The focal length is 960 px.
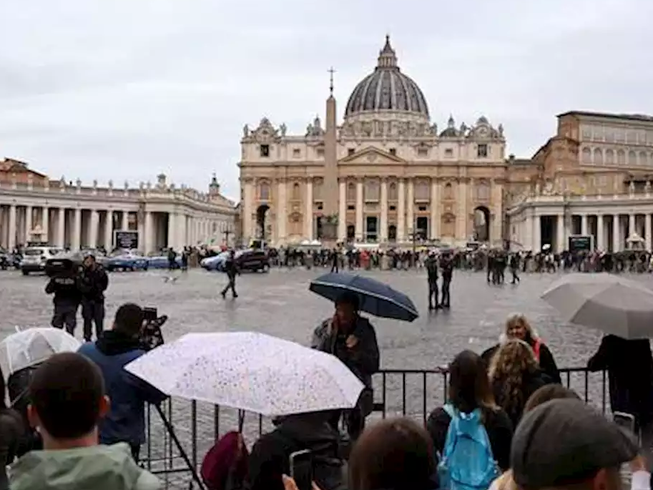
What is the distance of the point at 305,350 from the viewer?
5.00 meters

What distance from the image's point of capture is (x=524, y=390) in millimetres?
5519

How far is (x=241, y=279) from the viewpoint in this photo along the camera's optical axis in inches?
1758

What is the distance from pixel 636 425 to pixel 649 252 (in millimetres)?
63461

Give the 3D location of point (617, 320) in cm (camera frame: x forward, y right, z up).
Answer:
(652, 200, -52)

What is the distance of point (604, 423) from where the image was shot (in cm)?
262

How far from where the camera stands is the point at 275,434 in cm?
412

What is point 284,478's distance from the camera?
3481mm

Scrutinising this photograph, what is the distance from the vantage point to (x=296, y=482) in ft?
13.0

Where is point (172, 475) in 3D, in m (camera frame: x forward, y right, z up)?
(7.89, -1.25, -1.87)

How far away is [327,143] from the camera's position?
213 feet

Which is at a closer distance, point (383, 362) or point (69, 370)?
point (69, 370)

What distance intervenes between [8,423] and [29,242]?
80.5m

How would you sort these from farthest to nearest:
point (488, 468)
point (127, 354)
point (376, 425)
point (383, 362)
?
point (383, 362) > point (127, 354) > point (488, 468) > point (376, 425)

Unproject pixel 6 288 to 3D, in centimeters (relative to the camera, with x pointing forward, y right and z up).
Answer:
(3392, -1113, -151)

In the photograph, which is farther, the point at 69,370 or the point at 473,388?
the point at 473,388

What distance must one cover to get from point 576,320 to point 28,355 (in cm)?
366

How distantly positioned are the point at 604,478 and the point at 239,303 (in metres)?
24.7

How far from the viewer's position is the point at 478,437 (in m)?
4.59

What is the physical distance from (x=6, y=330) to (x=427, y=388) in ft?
32.4

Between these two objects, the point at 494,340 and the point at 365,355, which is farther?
the point at 494,340

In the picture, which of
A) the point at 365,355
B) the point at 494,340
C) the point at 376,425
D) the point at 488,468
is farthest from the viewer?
the point at 494,340

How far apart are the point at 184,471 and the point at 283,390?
12.0 feet
